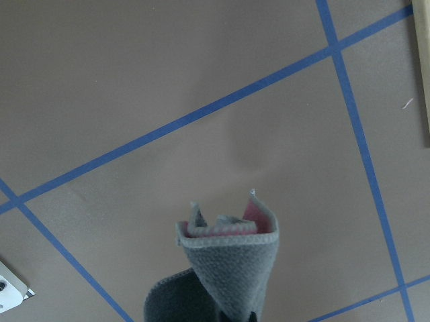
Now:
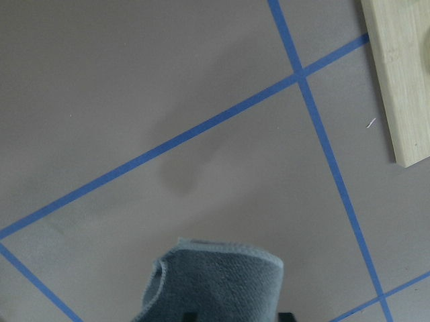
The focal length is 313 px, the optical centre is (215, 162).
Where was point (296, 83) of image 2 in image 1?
[330, 57]
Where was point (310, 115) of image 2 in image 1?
[343, 91]
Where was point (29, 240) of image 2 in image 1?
[52, 204]
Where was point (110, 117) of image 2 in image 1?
[136, 84]
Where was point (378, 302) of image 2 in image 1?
[398, 292]
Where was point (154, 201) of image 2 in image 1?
[175, 173]
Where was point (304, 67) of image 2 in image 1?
[339, 40]
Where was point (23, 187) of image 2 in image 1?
[49, 151]
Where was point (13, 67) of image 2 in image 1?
[42, 28]
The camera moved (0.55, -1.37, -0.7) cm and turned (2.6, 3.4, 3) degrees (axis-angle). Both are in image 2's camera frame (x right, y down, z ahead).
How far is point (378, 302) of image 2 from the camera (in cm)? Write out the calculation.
In image 1: (398, 292)
Lens distortion: small
Without the rotation = (398, 292) rotated by (-2.6, -3.4, -3) degrees = (384, 295)
Shift in y = 295 − 302 = -7 px, too small to triangulate
Estimated depth ≈ 50.3 cm
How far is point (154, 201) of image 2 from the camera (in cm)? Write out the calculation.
In image 1: (175, 173)
Lens distortion: small
Without the rotation = (175, 173) rotated by (-2.6, -3.4, -3) degrees = (157, 190)
Shift in y = 190 − 201 = -11 px
Pixels from centre = 190 − 162 = 28 px
Depth = (focal length × move down − pixels from centre × move ahead) / shift = (313 × (-1.37) − 28 × (-0.7)) / (-11) = (-428.81 − (-19.6)) / (-11) = -409.21 / (-11) = 37.2 cm
